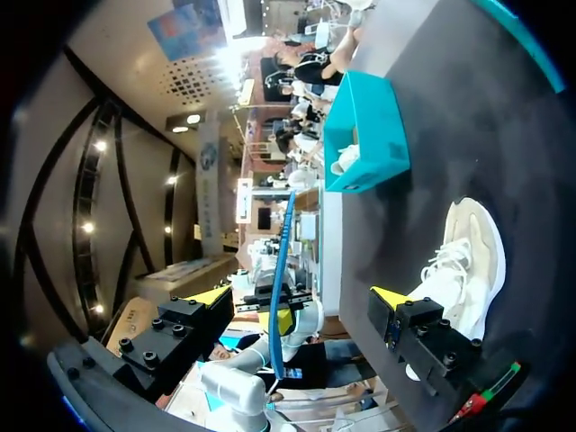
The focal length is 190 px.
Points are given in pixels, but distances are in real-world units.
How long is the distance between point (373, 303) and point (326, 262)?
4.450 ft

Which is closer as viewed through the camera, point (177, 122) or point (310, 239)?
point (310, 239)

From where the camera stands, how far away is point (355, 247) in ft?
2.553

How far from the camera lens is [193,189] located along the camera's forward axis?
7.255m

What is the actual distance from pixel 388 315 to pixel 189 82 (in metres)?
6.453

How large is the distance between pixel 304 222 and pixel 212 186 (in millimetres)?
6148

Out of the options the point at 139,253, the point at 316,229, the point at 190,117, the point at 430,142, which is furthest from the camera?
the point at 190,117

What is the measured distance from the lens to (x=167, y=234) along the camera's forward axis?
600.6 centimetres

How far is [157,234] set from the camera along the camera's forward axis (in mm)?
5419

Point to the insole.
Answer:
(280,270)

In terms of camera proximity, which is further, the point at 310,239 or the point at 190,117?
the point at 190,117

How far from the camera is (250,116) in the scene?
5.524 meters

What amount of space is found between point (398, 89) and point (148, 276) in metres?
7.065

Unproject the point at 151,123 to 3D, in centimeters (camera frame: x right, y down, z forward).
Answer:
(-547.8, -358.9, 462.1)

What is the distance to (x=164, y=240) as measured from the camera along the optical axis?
5817 mm

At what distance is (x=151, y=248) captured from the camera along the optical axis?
5.097 m

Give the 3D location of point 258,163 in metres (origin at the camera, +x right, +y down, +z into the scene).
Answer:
(-1.548, -2.138, 6.624)

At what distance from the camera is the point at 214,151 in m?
6.178
